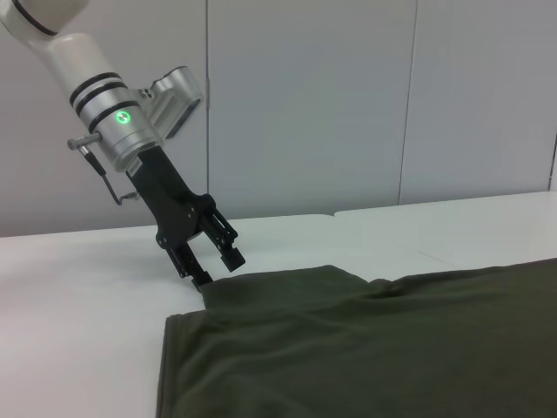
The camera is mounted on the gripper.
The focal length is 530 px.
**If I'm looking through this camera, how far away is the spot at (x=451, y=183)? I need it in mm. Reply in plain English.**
I'd estimate 1091 millimetres.

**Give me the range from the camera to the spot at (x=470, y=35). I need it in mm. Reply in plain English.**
1018 millimetres, roughly.

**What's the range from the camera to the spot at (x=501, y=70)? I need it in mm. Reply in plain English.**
Maybe 1065 millimetres.

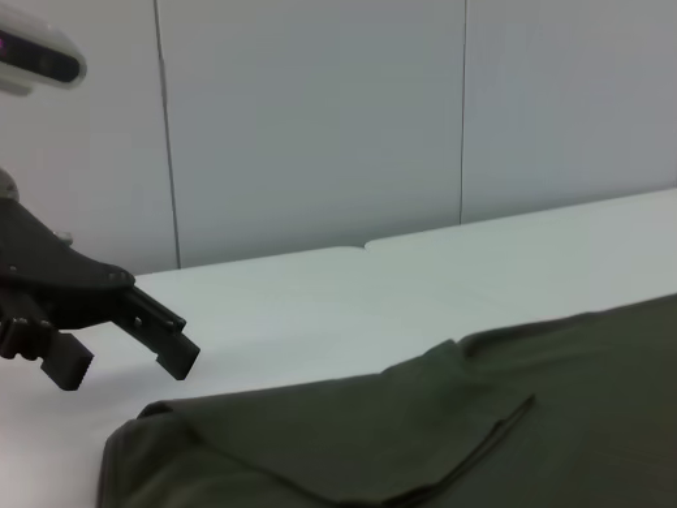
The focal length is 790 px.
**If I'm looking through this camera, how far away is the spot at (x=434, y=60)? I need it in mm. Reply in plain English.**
I'd estimate 997 millimetres.

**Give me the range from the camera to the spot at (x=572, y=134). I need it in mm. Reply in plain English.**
1118 millimetres, roughly.

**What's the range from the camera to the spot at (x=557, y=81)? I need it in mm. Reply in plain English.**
Maybe 1084 millimetres.

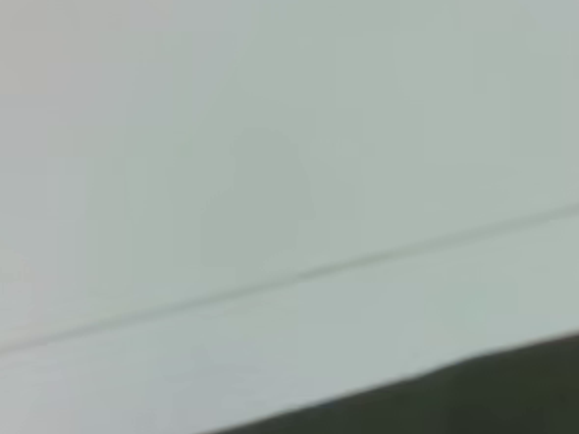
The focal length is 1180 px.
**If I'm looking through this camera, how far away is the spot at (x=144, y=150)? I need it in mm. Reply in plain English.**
I'd estimate 658 millimetres.

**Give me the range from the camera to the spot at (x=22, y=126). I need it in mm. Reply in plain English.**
805 millimetres, roughly.

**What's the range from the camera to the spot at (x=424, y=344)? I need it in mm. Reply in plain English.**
Maybe 414 millimetres.

